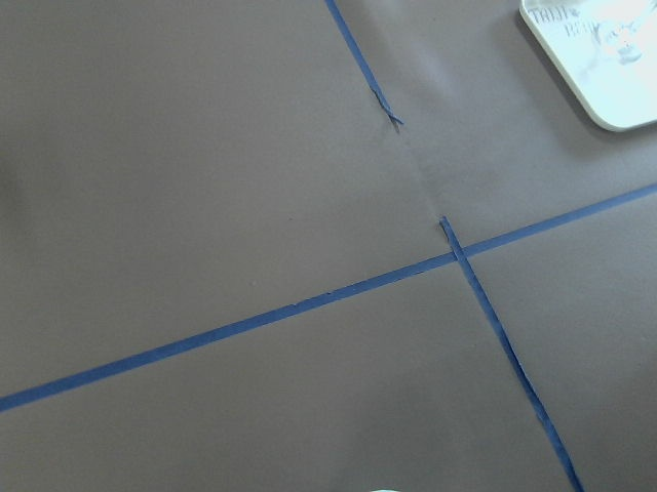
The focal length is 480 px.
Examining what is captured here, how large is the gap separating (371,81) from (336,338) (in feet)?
0.94

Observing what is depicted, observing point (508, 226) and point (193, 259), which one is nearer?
point (193, 259)

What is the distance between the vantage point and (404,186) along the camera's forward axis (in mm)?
473

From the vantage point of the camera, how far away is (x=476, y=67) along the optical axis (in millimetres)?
561

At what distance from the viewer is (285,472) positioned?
34.8 centimetres

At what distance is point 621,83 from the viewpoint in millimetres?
596

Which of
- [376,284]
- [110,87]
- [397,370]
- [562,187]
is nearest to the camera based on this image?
[397,370]

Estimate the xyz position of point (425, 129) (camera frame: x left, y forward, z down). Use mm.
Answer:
(-102, 507, -127)

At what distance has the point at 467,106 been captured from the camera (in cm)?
53.3

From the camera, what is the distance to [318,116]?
1.597ft

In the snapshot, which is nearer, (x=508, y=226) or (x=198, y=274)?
(x=198, y=274)

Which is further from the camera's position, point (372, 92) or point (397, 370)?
point (372, 92)

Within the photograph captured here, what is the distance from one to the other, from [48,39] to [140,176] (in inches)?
7.05

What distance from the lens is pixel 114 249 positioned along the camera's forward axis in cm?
39.1

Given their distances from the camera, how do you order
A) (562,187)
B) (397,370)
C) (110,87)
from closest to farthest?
1. (397,370)
2. (110,87)
3. (562,187)

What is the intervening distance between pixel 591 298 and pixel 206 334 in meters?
0.36

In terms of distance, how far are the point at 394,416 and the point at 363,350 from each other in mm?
57

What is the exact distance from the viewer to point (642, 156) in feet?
1.82

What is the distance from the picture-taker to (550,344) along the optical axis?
0.43 meters

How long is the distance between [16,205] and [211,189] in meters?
0.16

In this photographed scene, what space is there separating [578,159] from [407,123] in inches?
7.90

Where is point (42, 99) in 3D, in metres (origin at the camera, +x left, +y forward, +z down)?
(0.261, 0.433, -0.136)

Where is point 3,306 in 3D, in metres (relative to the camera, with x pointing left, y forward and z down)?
(0.244, 0.357, 0.044)
